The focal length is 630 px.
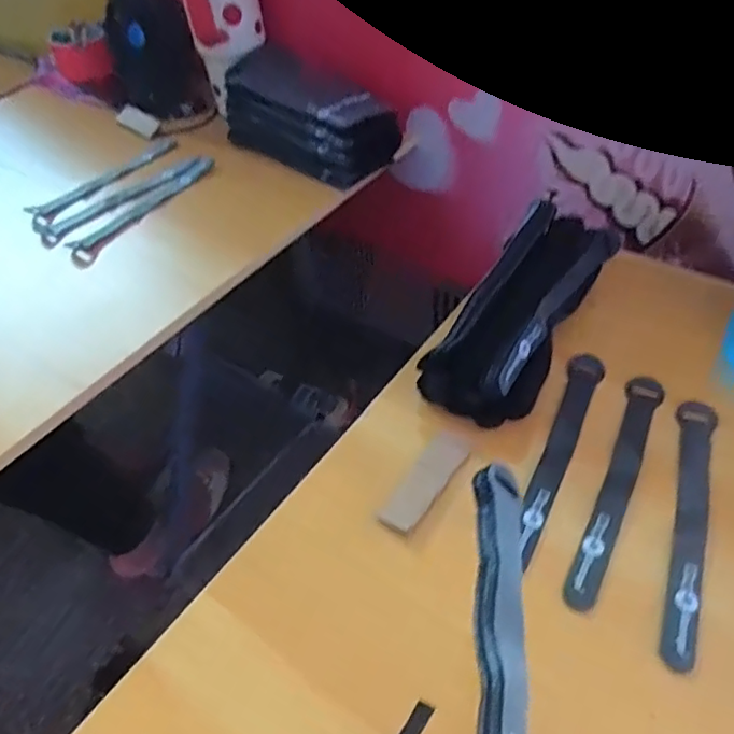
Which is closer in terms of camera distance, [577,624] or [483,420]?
[577,624]

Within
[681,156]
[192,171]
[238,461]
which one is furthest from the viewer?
[238,461]

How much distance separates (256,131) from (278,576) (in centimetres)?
57.1

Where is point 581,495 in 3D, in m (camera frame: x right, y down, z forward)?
(0.149, 0.089, 0.438)

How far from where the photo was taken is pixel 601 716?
1.112 feet

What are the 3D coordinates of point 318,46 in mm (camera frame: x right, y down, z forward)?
(-74, -486, 954)

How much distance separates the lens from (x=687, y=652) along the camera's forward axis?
1.174 ft

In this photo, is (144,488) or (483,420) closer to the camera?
(483,420)

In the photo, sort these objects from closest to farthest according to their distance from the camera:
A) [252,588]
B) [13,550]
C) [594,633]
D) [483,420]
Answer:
1. [594,633]
2. [252,588]
3. [483,420]
4. [13,550]

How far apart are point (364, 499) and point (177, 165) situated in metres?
0.538

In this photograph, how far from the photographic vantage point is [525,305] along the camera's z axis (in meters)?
0.502

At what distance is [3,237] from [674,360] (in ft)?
2.726

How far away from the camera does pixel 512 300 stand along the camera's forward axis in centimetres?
50.4

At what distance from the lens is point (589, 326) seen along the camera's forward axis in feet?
1.837

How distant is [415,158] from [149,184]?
341 millimetres

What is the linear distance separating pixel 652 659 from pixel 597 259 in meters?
0.345

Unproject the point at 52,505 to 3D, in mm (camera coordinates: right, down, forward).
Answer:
(-514, 226, 1028)

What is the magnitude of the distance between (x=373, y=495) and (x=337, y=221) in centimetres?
77.3

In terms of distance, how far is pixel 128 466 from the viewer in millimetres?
1077

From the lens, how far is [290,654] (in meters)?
0.408

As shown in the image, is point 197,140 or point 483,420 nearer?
point 483,420

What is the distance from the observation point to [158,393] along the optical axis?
3.548ft

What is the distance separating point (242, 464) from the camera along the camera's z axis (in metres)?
1.156
